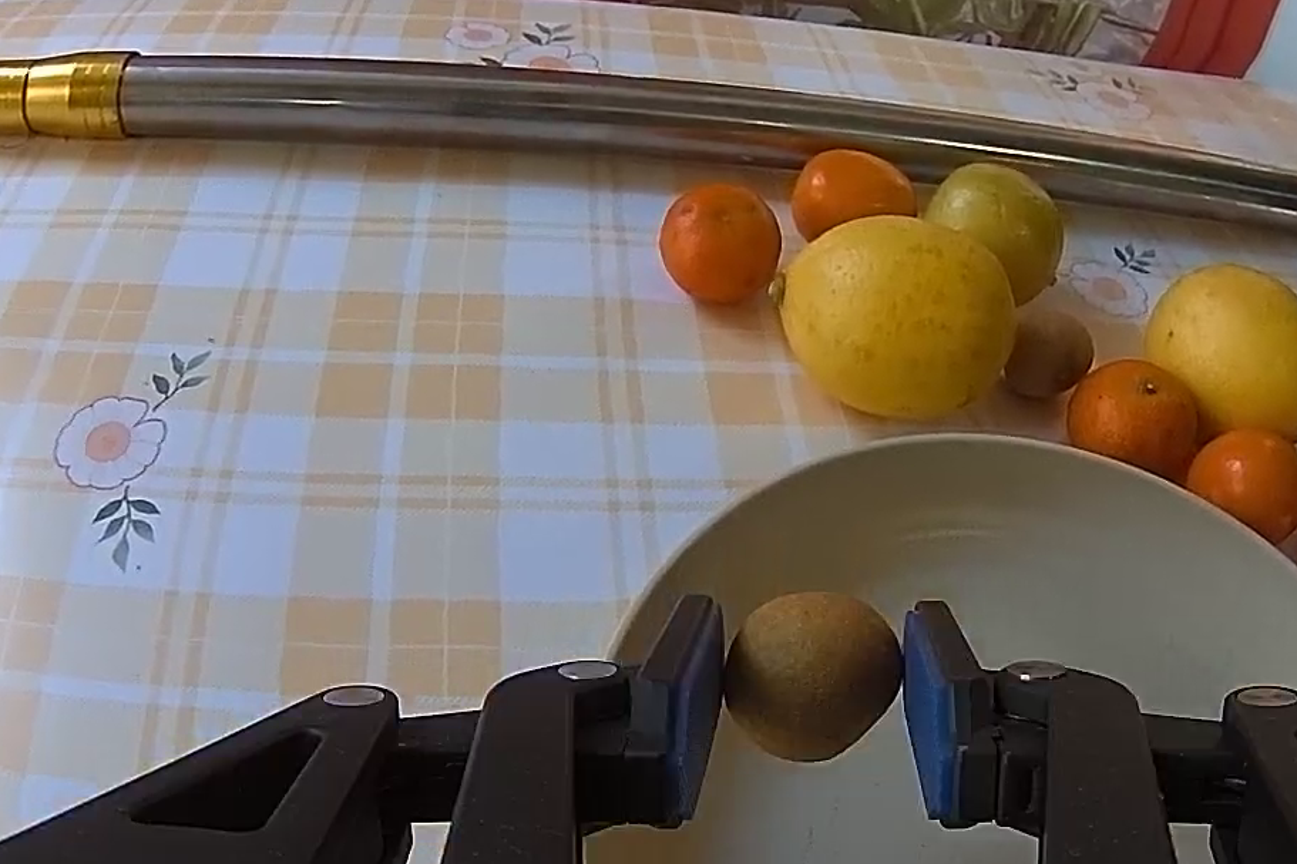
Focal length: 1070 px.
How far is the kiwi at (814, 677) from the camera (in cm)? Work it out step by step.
True size ~ 2.4 cm
Opposite edges: (814, 591), (814, 763)
Apparent size = 763 - 591 = 172 px
Distance from the camera = focal length * true size / apparent size = 1070 * 2.4 / 172 = 14.9 cm
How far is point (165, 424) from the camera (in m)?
0.24
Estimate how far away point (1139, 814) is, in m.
0.08
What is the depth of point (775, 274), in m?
0.32
